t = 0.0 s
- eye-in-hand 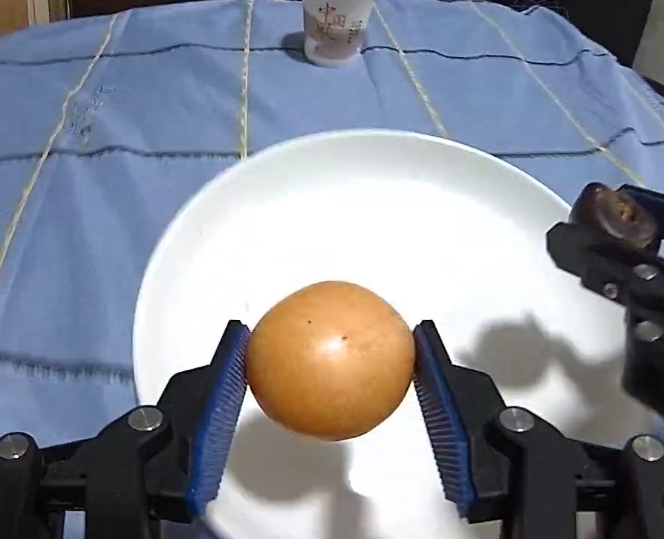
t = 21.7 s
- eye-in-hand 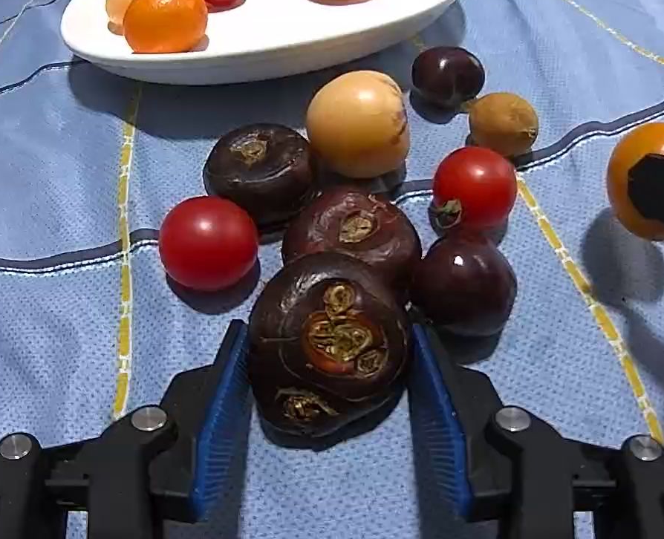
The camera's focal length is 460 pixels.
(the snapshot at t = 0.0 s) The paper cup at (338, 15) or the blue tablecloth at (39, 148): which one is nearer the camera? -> The closer one is the blue tablecloth.
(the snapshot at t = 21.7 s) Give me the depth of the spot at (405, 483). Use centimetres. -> Roughly 11.3 cm from the viewpoint.
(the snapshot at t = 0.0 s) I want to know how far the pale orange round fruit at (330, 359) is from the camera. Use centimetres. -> Depth: 9.9 cm.
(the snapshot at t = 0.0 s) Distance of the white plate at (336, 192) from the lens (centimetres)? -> Depth: 26.9 cm.
